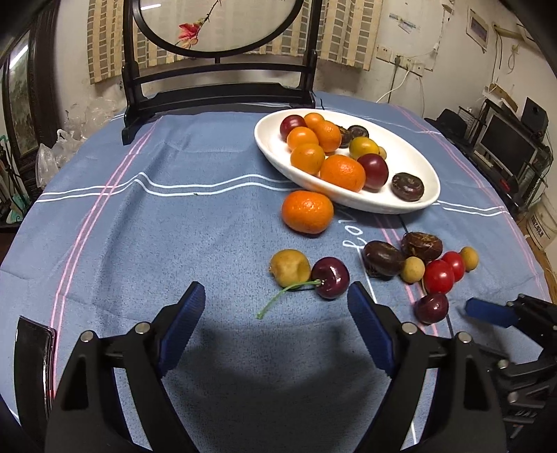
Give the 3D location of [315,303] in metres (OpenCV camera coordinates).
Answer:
(0.028, 0.052, 0.143)

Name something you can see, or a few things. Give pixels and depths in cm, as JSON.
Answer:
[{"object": "yellow fruit", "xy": [290, 267], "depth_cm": 13.7}, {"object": "white plate", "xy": [414, 164], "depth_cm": 26.4}, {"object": "dark wooden screen stand", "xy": [216, 91], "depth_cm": 32.5}, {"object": "stemmed dark cherry", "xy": [330, 277], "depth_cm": 13.7}]

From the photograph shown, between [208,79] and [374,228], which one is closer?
[374,228]

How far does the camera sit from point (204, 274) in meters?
0.15

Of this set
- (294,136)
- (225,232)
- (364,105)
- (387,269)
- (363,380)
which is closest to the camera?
(363,380)

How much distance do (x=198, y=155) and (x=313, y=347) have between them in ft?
0.82

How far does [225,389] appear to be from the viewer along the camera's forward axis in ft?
0.32

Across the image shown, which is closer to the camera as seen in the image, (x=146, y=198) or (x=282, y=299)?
(x=282, y=299)

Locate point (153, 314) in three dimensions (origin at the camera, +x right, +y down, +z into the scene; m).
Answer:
(-0.084, 0.058, 0.121)

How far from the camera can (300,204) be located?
0.533 ft

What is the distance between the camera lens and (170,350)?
6.5 centimetres

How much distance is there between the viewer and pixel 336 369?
0.364 feet

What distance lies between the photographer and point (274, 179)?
0.733 ft

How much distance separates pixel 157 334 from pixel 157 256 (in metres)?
0.10

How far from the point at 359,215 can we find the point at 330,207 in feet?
0.17

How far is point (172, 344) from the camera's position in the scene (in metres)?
0.07

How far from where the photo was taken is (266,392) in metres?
0.10

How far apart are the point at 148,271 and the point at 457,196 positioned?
433mm
